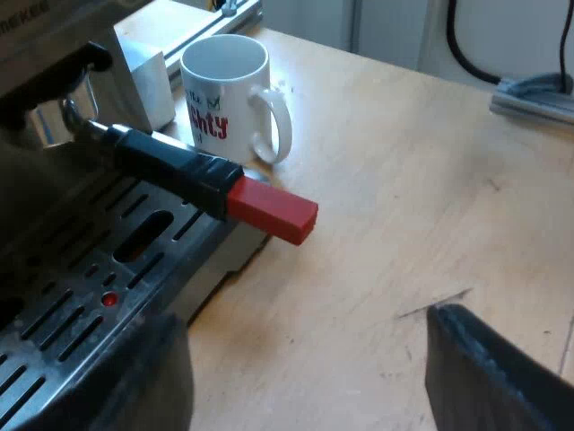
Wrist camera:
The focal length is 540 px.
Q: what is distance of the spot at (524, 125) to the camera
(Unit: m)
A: 0.584 m
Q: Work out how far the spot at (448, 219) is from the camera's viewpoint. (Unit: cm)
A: 49.0 cm
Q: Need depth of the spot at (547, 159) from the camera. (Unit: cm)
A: 54.6 cm
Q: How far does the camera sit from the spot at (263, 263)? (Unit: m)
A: 0.453 m
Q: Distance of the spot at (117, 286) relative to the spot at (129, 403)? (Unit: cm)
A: 29.7 cm
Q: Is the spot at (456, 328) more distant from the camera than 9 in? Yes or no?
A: no
